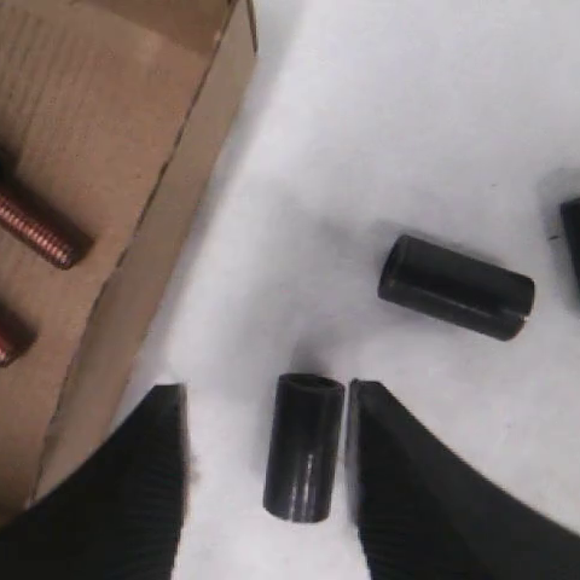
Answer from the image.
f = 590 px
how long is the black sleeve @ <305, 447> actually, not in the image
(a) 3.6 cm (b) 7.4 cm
(a) 3.6 cm
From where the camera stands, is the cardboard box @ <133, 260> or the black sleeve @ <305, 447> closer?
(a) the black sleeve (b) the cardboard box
(b) the cardboard box
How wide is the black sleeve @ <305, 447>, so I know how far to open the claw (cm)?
1.7 cm
